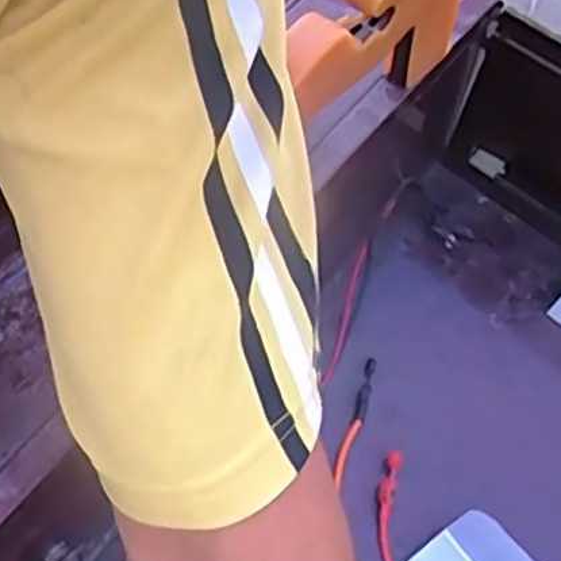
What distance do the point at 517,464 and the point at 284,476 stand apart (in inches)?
14.61

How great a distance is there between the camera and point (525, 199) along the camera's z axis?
64.7 cm

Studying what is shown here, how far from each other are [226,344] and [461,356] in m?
0.414

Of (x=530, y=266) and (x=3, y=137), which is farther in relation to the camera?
(x=530, y=266)

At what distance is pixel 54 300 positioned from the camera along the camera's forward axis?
23.5 cm

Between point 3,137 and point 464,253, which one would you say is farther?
point 464,253

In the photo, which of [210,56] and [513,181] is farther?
[513,181]

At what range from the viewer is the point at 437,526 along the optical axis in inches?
21.82

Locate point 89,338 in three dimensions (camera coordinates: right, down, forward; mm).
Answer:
(-57, 17, 228)

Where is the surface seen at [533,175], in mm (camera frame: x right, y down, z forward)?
(205, -87, 641)

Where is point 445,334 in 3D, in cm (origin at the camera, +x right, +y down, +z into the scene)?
(12.6, 4.0, 61.4)

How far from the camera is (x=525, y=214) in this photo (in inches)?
25.36

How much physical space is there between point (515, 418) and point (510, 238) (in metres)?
0.145

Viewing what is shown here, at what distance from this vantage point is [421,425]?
0.584 metres

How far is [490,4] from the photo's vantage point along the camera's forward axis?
19.39 inches

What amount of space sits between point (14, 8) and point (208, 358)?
4.30 inches

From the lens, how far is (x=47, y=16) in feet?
0.600

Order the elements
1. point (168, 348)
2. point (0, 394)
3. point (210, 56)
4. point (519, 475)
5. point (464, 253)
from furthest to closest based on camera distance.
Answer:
point (464, 253) > point (519, 475) > point (0, 394) > point (168, 348) > point (210, 56)

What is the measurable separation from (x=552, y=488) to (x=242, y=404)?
40.6 centimetres

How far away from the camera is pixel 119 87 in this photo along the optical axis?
0.632 feet

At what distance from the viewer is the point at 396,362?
0.600 meters

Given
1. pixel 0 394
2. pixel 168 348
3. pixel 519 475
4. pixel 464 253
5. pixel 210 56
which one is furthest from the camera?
pixel 464 253

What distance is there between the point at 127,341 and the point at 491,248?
47.1cm
